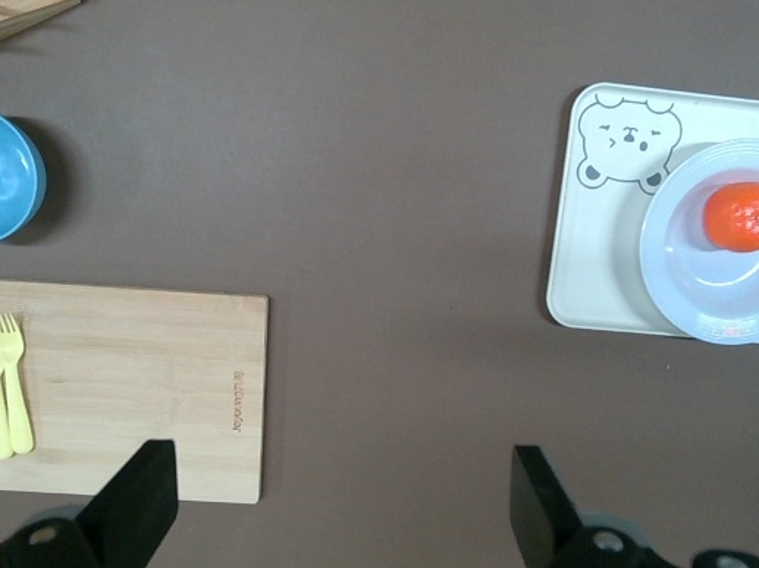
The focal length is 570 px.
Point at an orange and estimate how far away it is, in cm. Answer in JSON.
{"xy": [746, 217], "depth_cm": 57.1}
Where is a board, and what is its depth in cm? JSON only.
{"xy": [126, 388], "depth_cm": 62.2}
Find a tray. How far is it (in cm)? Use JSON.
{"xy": [596, 270], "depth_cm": 63.1}
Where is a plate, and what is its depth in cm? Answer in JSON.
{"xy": [728, 307], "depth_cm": 64.1}
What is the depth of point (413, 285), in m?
0.63
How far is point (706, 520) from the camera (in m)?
0.67
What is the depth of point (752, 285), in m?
0.64
